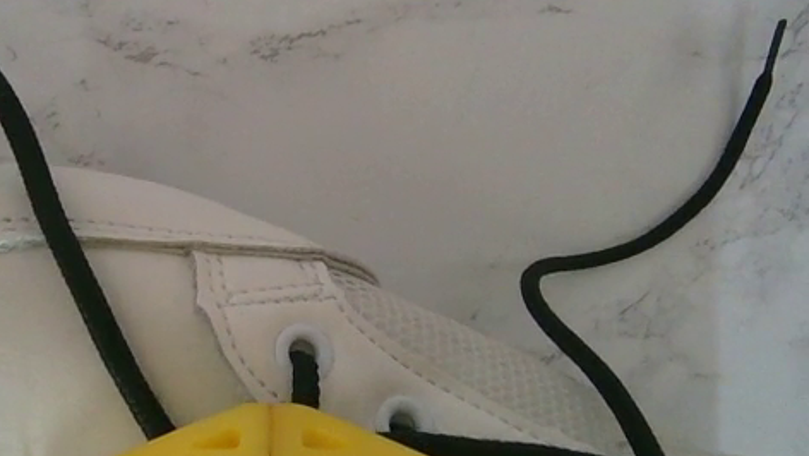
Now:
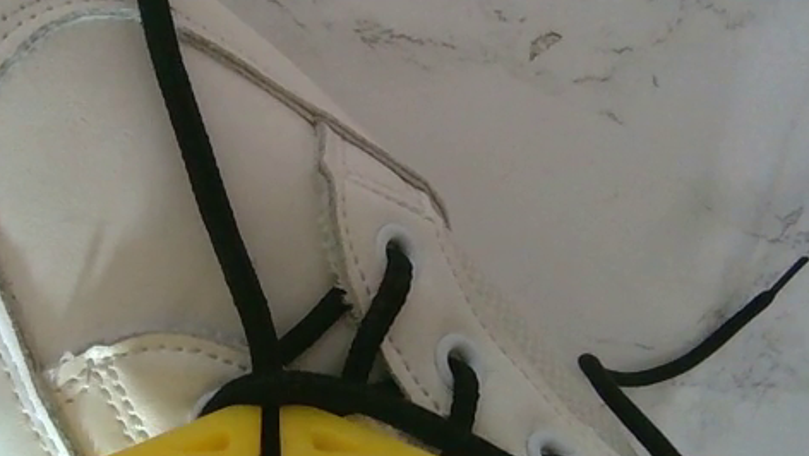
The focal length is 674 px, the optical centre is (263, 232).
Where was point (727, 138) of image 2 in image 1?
out of view
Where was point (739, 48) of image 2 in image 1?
out of view
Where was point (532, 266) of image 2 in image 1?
[518, 197]
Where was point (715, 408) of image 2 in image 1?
[769, 252]
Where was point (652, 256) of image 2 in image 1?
[647, 130]
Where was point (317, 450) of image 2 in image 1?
on the gripper
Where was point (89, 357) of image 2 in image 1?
out of view
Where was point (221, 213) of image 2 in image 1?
[131, 363]
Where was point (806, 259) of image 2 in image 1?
out of view
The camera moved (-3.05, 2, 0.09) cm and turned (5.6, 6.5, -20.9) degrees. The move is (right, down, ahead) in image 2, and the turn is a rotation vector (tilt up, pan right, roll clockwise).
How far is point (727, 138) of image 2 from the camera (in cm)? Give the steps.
Same point in image 1: out of view, so can't triangulate
Depth by eye ≈ 22.5 cm
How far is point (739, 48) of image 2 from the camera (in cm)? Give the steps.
Same point in image 1: out of view, so can't triangulate
Depth by eye ≈ 22.9 cm
